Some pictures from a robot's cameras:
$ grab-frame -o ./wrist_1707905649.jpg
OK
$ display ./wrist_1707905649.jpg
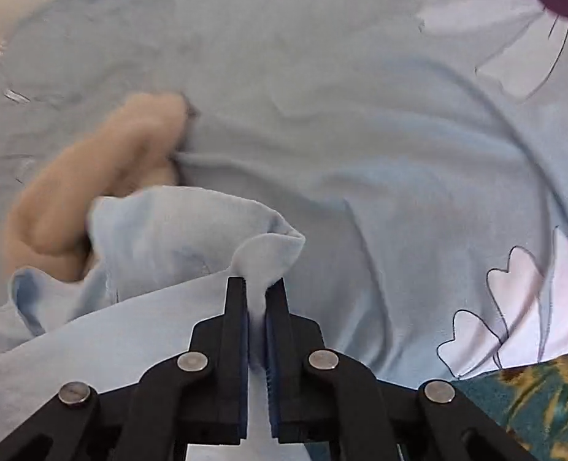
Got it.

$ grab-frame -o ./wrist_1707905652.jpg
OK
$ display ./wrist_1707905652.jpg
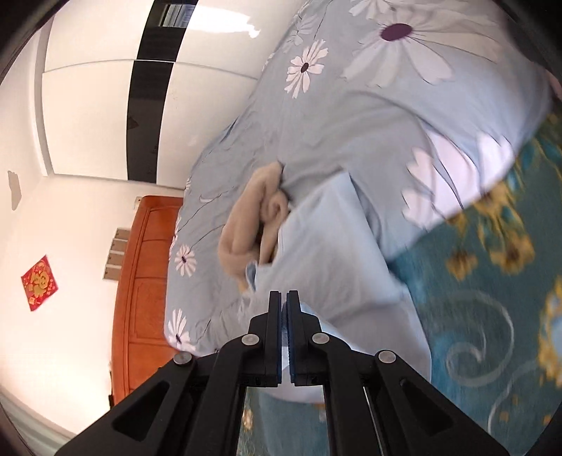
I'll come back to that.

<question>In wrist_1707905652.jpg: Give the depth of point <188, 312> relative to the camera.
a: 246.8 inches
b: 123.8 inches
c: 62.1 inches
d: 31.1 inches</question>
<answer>d: 31.1 inches</answer>
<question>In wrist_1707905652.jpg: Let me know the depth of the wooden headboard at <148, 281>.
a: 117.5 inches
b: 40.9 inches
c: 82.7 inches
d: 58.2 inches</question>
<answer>b: 40.9 inches</answer>
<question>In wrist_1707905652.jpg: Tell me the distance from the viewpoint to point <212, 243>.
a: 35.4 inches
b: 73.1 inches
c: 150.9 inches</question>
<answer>a: 35.4 inches</answer>
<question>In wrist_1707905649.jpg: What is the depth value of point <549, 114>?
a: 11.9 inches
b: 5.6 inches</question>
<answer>b: 5.6 inches</answer>
